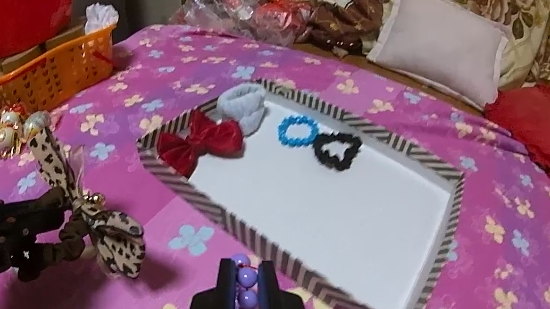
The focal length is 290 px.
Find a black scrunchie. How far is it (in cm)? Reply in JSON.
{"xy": [321, 141], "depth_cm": 35.2}
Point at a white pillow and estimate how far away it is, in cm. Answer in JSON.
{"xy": [431, 40], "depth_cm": 60.2}
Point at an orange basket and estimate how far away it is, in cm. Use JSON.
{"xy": [43, 83], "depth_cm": 43.1}
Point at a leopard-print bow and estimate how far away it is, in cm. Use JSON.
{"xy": [117, 237], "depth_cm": 18.6}
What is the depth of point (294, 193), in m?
0.305
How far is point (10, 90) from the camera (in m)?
0.380
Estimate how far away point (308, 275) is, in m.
0.206
